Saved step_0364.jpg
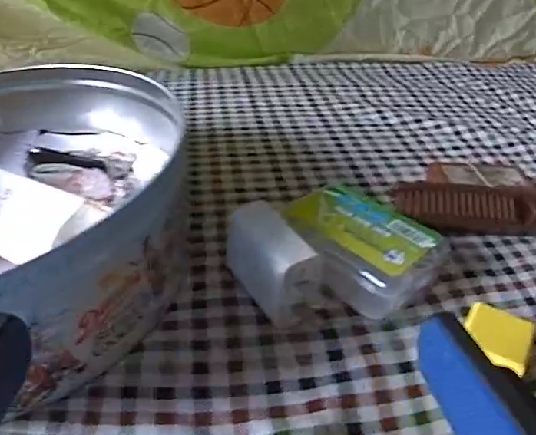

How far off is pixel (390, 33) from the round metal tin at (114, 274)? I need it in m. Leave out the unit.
0.478

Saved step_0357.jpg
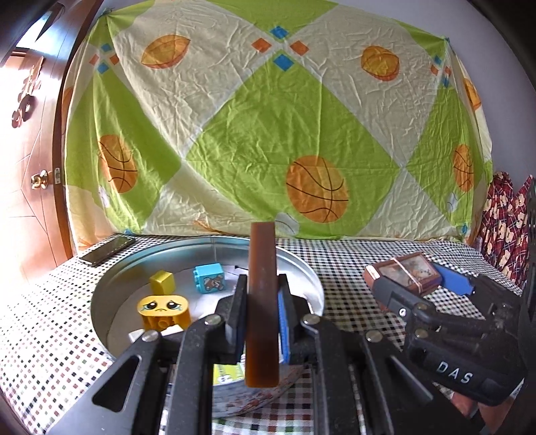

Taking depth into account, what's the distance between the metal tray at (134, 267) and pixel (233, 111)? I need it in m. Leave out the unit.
0.364

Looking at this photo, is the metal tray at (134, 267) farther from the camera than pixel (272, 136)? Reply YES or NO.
NO

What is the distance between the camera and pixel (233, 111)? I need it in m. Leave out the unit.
0.390

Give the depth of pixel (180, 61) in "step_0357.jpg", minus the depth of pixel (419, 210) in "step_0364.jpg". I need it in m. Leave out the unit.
0.085

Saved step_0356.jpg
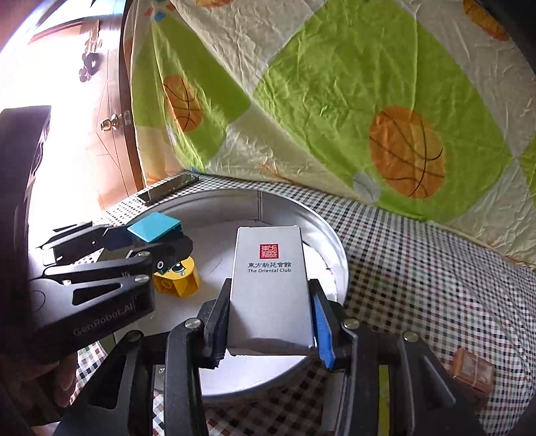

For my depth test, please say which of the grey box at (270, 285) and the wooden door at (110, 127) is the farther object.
wooden door

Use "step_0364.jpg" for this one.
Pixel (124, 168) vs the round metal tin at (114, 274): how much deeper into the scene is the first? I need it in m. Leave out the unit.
0.101

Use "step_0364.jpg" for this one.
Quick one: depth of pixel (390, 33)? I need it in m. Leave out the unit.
0.521

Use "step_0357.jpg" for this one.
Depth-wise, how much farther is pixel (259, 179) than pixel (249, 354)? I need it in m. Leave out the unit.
0.362

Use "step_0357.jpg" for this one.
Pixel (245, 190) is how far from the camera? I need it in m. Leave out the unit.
0.463

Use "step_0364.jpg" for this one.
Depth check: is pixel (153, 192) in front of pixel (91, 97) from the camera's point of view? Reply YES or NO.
YES

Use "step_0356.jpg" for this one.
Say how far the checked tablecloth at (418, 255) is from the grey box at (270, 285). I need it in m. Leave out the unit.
0.286

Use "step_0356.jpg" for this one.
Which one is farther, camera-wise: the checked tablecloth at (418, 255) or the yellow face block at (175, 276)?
checked tablecloth

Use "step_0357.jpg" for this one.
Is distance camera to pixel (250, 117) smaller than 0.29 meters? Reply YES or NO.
NO

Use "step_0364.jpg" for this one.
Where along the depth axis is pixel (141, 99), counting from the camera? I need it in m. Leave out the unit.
0.289

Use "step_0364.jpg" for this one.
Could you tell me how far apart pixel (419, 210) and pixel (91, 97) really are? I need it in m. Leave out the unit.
0.234

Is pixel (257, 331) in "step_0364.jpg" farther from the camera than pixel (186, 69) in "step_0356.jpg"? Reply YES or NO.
NO

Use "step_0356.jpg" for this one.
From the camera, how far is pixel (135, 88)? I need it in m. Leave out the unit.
0.406

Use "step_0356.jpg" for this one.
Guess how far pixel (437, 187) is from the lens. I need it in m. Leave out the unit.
0.274

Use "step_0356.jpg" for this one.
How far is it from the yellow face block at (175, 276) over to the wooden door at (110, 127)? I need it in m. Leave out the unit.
0.701

